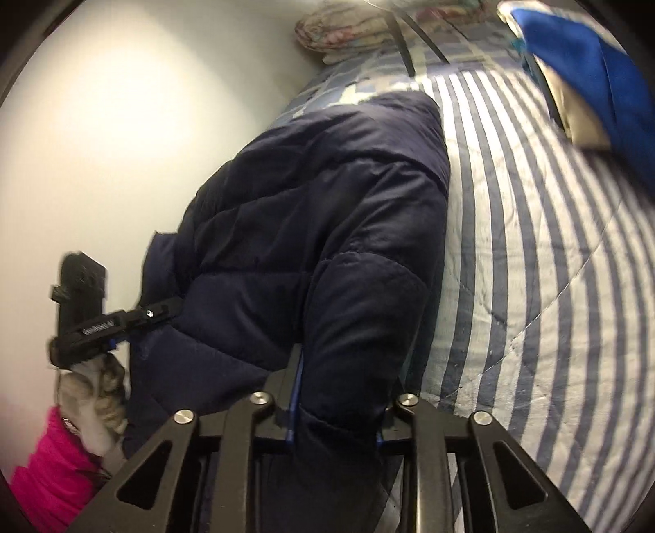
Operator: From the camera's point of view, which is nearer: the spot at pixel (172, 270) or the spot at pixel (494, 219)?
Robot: The spot at pixel (494, 219) is closer.
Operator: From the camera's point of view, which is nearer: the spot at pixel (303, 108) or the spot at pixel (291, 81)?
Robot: The spot at pixel (303, 108) is closer.
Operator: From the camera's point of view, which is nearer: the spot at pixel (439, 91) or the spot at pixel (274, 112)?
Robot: The spot at pixel (439, 91) is closer.
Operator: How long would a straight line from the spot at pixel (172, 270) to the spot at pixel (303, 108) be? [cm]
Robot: Somewhere around 57.9 centimetres.
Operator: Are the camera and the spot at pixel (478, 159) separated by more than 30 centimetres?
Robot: no
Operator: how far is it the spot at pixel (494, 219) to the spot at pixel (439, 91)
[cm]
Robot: Looks like 26.3 centimetres.
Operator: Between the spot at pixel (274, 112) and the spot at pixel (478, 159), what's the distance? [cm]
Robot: Around 67.8 centimetres.
